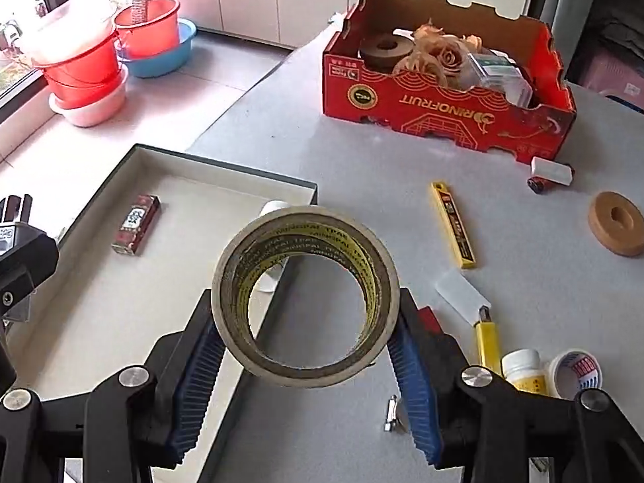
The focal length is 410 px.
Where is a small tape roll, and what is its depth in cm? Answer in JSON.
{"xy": [278, 235], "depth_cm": 11.7}
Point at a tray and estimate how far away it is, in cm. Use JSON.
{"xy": [98, 319], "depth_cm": 31.1}
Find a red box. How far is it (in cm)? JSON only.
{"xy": [476, 119], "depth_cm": 41.8}
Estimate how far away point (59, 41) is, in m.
1.058
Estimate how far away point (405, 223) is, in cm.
38.4
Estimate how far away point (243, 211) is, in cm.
39.0
